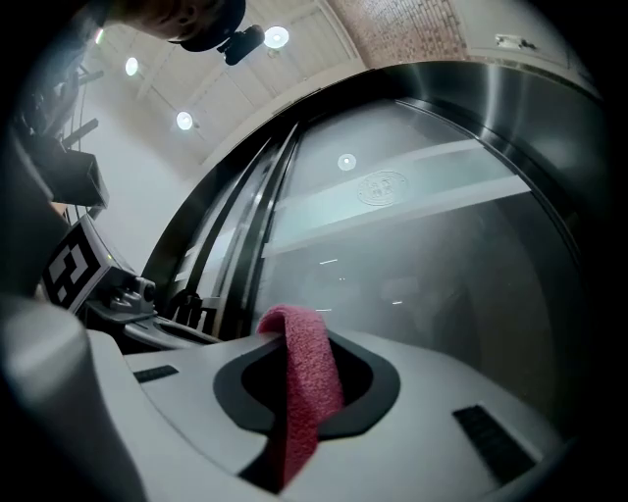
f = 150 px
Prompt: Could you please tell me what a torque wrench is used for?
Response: Tightening fasteners to a set torque

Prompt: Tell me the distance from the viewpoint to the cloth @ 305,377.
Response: 6 cm

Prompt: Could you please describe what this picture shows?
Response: A fisheye view shows a pale gripper-like device with a strip of fuzzy pink material at its dark opening, in front of large dark-framed glass panels, with a white ceiling and round lights above.

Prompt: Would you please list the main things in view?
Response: Pink fuzzy strip, pale device with a dark opening, glass panels, black-and-white square marker, ceiling lights, brick surface

